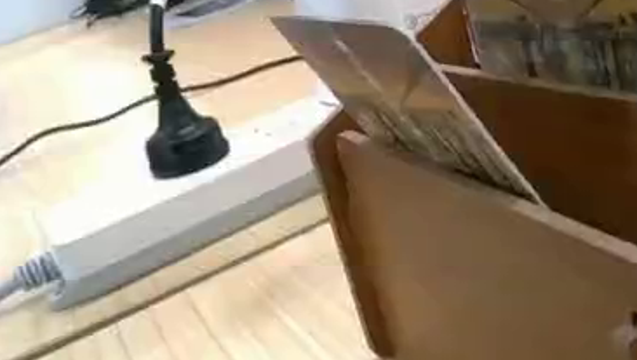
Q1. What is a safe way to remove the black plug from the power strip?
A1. Grip the body of the plug firmly and pull it straight out, rather than tugging on the cord.

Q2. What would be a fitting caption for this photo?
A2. A wooden holder with cards in it stands beside a white power strip on a light wood surface.

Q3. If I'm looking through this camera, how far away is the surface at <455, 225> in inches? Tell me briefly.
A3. Looking through the camera, the surface at <455, 225> is about 5.6 in away.

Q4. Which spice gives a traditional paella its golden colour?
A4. Saffron

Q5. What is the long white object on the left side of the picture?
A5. It is a power strip.

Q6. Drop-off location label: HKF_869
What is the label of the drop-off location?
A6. The drop-off location is labelled HKF_869.

